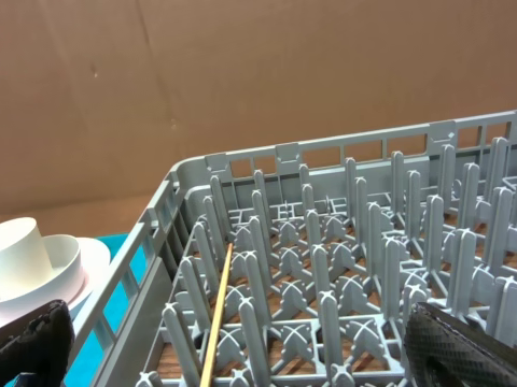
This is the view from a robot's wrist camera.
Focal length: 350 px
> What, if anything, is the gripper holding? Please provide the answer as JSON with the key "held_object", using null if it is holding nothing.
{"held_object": null}
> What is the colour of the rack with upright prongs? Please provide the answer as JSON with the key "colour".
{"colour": "grey"}
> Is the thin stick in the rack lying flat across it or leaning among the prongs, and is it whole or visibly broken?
The stick is resting among the prongs and appears whole, with no visible break.
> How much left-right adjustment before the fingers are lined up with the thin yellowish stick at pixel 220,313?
16 mm to the left
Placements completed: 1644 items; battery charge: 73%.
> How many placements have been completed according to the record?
According to the record, 1644 items have been placed.
